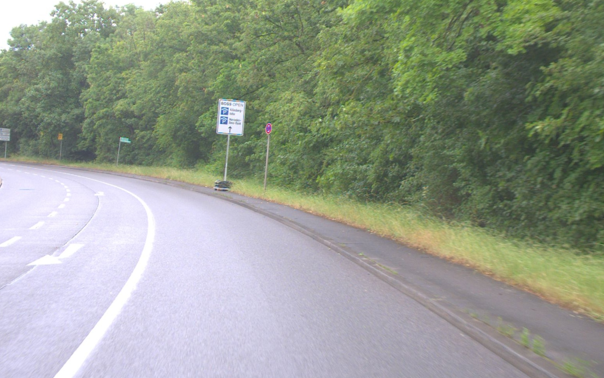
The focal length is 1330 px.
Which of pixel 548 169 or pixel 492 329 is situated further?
pixel 548 169

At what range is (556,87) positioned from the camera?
70.1 feet

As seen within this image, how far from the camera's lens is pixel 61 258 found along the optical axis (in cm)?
2033

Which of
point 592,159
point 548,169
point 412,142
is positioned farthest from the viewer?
point 412,142

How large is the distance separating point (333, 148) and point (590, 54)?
3398cm

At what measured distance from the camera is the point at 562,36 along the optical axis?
19.3m

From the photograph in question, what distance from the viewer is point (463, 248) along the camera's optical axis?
2046cm

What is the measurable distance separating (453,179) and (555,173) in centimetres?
903

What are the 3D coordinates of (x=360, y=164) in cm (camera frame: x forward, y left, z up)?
(4267, -186, 77)

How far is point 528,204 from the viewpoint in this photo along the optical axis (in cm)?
2366

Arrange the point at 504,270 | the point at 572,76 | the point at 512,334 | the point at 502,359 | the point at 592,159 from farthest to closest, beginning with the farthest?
the point at 592,159 → the point at 572,76 → the point at 504,270 → the point at 512,334 → the point at 502,359

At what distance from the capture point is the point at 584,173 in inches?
860

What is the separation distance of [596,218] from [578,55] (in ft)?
8.20

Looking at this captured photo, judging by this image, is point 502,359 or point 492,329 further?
point 492,329

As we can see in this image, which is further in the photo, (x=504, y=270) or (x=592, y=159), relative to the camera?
(x=592, y=159)

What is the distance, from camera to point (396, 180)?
39.8m

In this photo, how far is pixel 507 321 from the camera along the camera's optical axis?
1227 cm

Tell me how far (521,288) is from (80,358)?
7006mm

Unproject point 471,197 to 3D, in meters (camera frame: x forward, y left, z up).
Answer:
(31.35, -3.96, -0.19)

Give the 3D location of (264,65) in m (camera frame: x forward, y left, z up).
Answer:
(65.83, 1.86, 6.06)

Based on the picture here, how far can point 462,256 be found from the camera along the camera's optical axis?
20.2 metres

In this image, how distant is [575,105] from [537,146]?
4.58 ft

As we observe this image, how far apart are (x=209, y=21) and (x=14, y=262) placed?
2327 inches
